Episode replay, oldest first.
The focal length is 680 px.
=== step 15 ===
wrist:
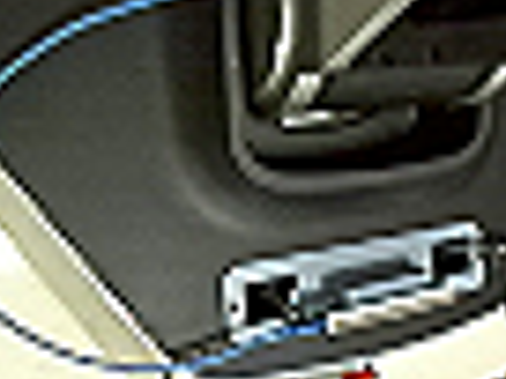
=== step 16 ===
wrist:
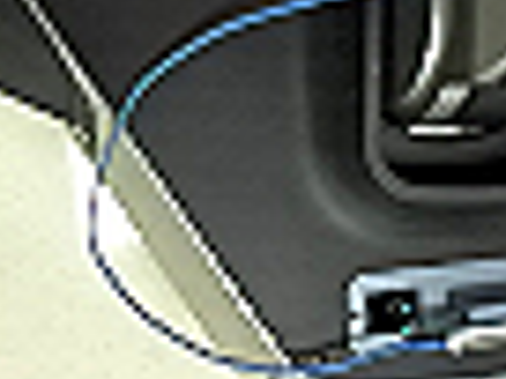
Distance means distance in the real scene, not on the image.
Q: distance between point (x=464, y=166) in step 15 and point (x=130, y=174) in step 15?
About 270 millimetres
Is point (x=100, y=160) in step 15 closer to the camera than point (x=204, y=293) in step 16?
Yep
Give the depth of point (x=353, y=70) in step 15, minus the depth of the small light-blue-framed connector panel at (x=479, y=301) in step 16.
-69 millimetres
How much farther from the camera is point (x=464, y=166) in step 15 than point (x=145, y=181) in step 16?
111 millimetres
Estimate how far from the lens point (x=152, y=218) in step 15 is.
About 418 millimetres
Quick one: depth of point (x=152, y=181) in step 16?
About 404 millimetres
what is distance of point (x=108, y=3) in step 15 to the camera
About 404 millimetres
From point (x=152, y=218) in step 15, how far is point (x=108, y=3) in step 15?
About 131 millimetres
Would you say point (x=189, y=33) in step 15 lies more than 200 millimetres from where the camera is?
Yep
